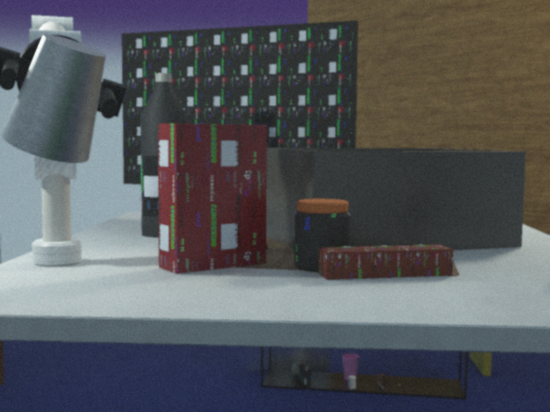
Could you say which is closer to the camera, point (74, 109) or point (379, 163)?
point (74, 109)

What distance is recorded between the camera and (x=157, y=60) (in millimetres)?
1675

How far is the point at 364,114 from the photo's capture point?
6.389 metres

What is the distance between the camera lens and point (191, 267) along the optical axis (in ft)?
3.369

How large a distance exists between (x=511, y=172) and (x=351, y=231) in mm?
319

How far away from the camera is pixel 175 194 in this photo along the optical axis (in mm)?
1005

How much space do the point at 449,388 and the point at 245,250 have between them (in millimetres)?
2433

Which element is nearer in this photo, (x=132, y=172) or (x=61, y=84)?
(x=61, y=84)

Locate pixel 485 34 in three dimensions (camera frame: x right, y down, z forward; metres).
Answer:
(1.547, -1.257, 5.324)

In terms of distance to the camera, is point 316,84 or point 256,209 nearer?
point 256,209

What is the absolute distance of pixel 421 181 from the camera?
1215mm

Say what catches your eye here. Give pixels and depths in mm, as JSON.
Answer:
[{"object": "box", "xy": [211, 196], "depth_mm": 1037}, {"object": "cup", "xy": [58, 101], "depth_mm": 629}]

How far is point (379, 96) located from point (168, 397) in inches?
150.63

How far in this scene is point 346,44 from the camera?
150.0 centimetres

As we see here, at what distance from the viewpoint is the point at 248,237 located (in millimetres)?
1080

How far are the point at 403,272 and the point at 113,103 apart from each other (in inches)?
19.46

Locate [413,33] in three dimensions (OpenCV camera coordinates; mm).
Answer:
(1125, -1404, 5884)

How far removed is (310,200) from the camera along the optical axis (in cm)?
106.6
